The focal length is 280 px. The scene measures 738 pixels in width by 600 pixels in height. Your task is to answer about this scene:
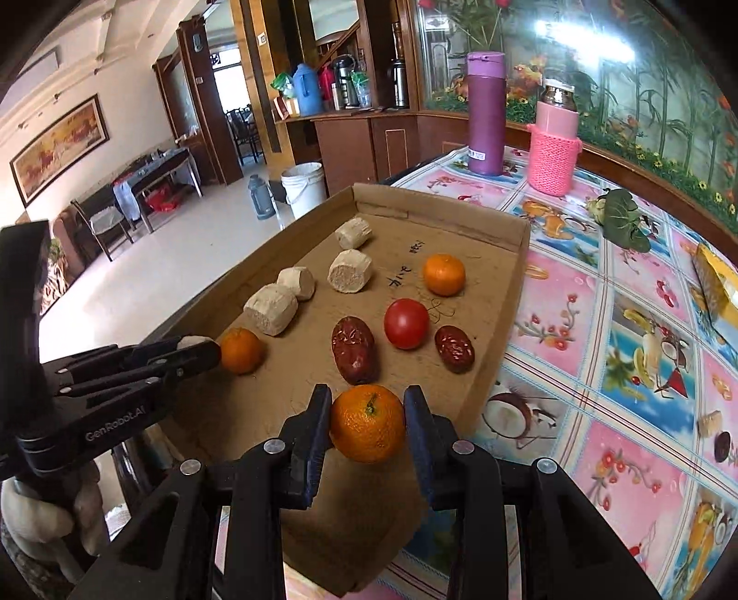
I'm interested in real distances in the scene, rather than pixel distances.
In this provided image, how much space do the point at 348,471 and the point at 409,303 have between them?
0.107m

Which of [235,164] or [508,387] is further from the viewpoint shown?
[235,164]

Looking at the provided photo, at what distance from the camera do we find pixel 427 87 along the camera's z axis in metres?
1.047

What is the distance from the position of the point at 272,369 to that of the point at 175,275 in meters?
2.103

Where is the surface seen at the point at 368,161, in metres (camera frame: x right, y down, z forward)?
(0.019, -0.841, 1.357)

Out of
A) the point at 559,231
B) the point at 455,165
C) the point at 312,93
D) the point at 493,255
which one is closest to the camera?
the point at 493,255

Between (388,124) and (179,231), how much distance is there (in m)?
2.281

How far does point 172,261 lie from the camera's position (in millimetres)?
1923

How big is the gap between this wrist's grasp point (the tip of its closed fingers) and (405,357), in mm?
60

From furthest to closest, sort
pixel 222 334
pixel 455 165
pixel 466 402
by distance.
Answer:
pixel 455 165 > pixel 222 334 > pixel 466 402

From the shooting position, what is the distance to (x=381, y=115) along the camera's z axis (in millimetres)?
1143

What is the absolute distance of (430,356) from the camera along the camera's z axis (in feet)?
0.595

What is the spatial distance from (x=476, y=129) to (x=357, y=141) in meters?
1.164

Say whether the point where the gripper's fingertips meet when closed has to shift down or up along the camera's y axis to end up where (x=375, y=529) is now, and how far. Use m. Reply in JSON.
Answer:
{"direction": "down", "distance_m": 0.070}

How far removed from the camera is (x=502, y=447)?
0.137 m

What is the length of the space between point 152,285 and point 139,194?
1.599m

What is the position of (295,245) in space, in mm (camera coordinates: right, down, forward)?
(-68, -72, 269)

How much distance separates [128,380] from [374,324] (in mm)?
162

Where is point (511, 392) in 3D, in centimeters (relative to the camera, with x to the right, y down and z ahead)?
(9.3, 4.7, 15.9)

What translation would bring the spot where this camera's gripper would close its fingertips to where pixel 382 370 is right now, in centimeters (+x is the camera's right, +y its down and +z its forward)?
(1.0, -0.4, 4.9)

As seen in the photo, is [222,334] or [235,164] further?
[235,164]

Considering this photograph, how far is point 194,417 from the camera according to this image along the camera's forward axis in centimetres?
16.7

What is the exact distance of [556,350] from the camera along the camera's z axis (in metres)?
0.173

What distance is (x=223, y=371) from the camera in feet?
0.626

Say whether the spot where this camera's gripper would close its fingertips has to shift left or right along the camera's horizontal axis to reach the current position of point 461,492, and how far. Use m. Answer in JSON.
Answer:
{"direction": "right", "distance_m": 0.025}

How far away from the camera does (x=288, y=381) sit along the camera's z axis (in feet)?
0.593
